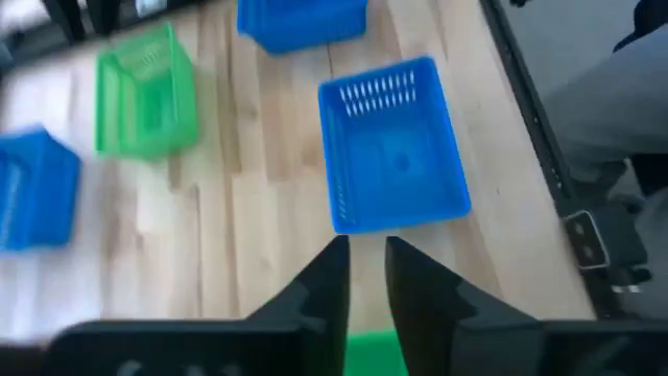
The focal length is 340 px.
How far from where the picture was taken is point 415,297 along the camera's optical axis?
74mm

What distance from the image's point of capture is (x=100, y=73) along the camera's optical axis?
1.401ft

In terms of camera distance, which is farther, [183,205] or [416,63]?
[183,205]

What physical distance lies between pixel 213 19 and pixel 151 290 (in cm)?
36.8

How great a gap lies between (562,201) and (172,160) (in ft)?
1.403

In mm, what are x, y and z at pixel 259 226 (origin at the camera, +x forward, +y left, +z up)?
(369, 85, -38)

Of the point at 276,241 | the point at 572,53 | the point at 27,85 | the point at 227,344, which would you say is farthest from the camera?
the point at 572,53

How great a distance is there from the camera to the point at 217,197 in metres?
0.391

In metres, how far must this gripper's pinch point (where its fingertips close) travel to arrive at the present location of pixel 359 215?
0.230

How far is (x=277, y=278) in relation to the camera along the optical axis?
1.143 ft

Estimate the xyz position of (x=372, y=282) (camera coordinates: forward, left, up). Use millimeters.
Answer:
(325, -34, -87)

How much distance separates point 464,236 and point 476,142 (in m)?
0.095

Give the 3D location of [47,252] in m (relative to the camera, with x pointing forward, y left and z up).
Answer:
(0.429, 0.372, -0.078)

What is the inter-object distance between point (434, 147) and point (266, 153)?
0.613 feet

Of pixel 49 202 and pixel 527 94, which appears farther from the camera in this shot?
pixel 49 202

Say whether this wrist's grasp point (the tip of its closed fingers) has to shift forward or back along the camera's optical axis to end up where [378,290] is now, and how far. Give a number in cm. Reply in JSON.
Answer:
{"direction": "forward", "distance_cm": 21.2}

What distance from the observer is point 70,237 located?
0.427 metres

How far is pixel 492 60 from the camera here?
356 mm

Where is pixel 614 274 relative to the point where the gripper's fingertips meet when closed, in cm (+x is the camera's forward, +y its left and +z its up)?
(13.2, -19.0, -4.1)

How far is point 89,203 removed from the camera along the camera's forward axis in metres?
0.435

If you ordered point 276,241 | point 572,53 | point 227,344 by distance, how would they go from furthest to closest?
1. point 572,53
2. point 276,241
3. point 227,344

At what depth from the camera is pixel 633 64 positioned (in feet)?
1.481

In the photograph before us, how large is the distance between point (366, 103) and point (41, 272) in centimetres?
45.4

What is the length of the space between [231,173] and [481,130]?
10.96 inches

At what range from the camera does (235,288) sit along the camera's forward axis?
0.356m

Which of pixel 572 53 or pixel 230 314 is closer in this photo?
pixel 230 314

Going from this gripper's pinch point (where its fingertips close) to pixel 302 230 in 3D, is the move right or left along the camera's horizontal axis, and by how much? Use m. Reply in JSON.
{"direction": "left", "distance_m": 0.047}
